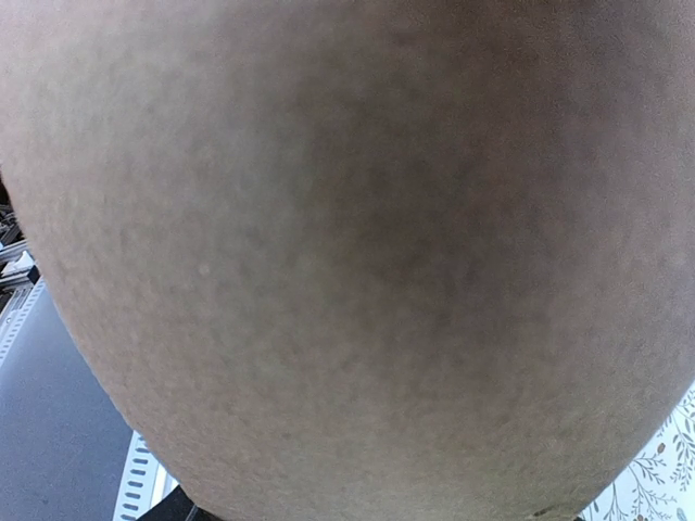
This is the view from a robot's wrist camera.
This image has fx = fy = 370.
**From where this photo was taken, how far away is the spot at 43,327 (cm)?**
I'd say 42.0 cm.

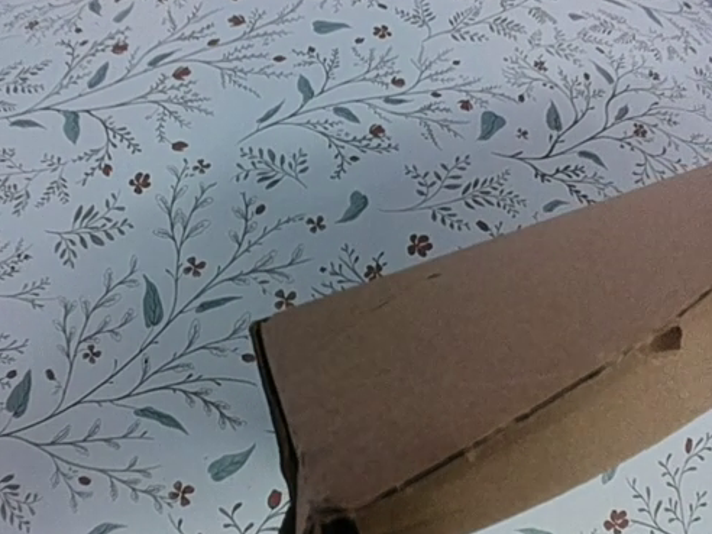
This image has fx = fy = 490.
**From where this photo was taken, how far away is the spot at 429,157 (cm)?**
I'd say 34.6 cm.

